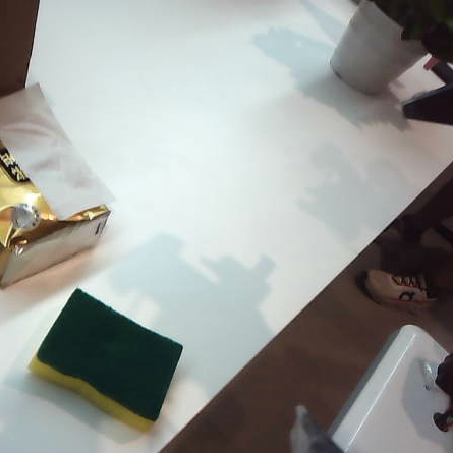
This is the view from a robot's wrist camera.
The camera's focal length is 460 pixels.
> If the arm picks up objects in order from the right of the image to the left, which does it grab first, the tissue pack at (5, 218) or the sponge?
the sponge
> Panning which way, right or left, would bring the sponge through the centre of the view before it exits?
left
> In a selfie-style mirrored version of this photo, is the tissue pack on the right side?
yes
